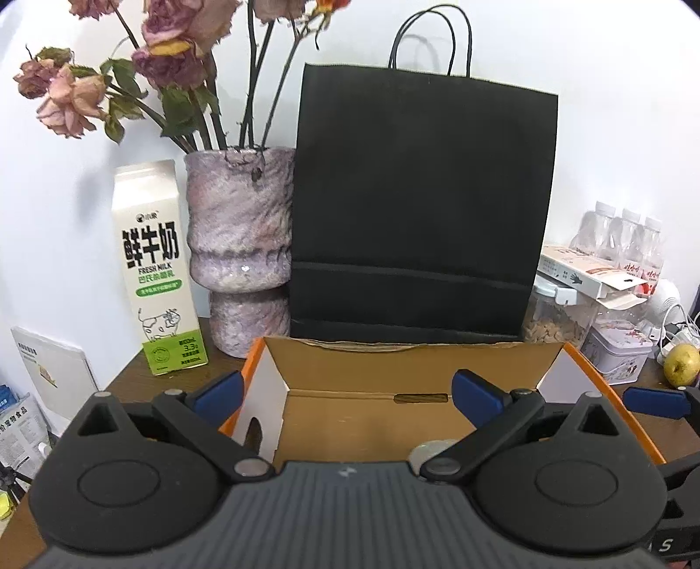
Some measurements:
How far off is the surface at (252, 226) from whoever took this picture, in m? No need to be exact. Approximately 0.31 m.
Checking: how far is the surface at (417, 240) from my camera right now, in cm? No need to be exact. Somewhere near 31 cm.
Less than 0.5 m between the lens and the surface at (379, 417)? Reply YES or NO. YES.
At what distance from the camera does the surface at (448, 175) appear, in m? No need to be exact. 0.28 m.
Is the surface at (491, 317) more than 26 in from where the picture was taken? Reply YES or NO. NO.
